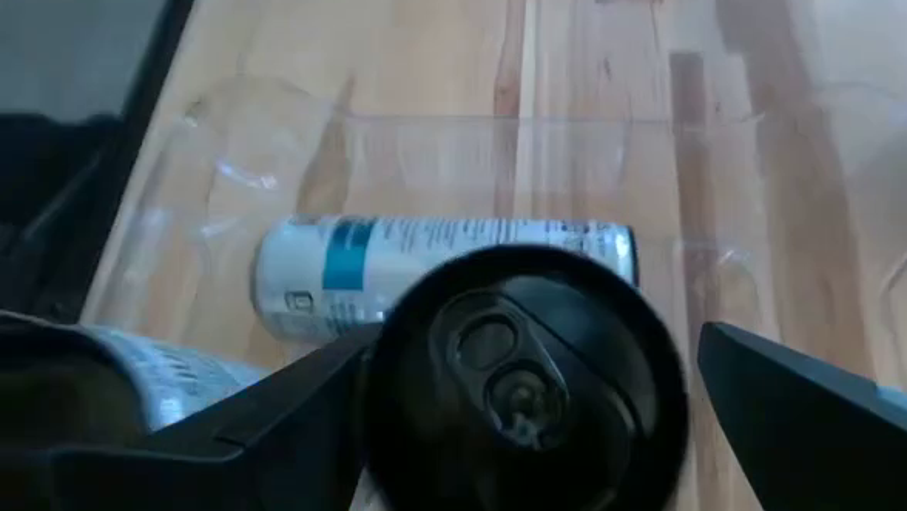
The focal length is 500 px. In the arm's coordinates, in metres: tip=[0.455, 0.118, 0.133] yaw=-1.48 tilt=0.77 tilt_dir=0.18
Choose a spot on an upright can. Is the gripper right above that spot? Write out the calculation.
Upright can: pixel (525, 388)
Going straight down, the gripper lands at: (551, 341)
Offset right in the picture: about -0.004 m
Offset up in the picture: about -0.014 m
Picture right, in the arm's axes = (cos(yaw), sin(yaw)) = (cos(-1.48), sin(-1.48)) = (0.091, -0.996)
Picture up, in the arm's axes = (-sin(yaw), cos(yaw)) = (0.996, 0.091)
Move = offset right * picture right + offset up * picture up = -0.004 * (0.091, -0.996) + (-0.014) * (0.996, 0.091) = (-0.014, 0.003) m
Target = tip + move = (0.455, 0.118) + (-0.014, 0.003) = (0.441, 0.121) m
Length of the move = sqrt((-0.014)^2 + 0.003^2) = 0.014 m
Lined up (within 0.02 m)? 0.014 < 0.02, so yes
